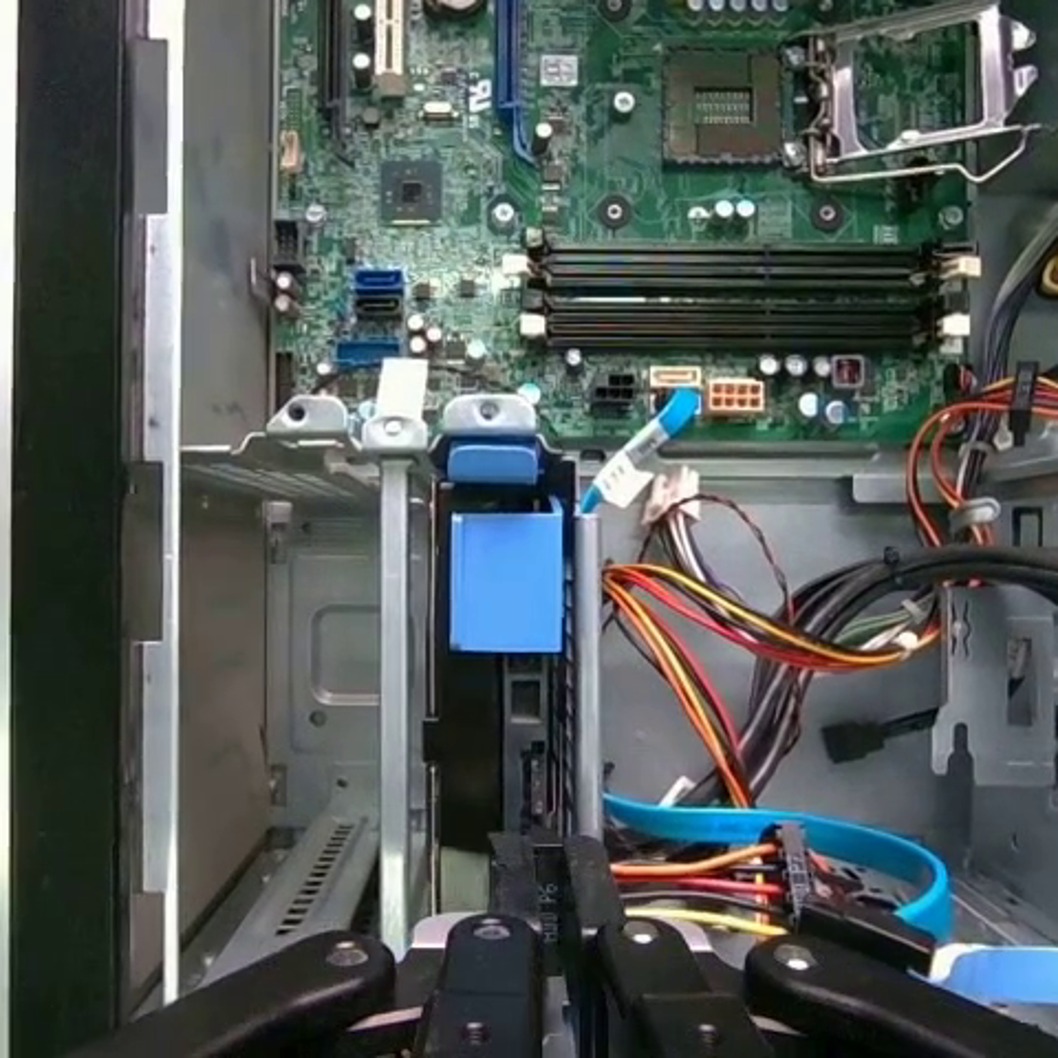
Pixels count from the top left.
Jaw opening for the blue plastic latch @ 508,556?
0.8 inches
